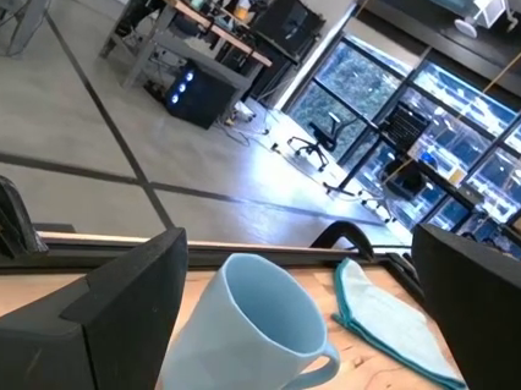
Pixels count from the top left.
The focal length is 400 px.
Question: The blue mug: does the gripper go up or down in its camera picture to point straight at it?
A) down
B) up
Answer: A)

Question: Does the blue mug lie on the left-hand or right-hand side of the gripper?
A) left
B) right
Answer: A)

Question: In gripper-forward terms, how far away is the blue mug from the tips?
A) 0.20 metres
B) 0.92 metres
C) 0.42 metres
D) 0.09 metres
Answer: D)

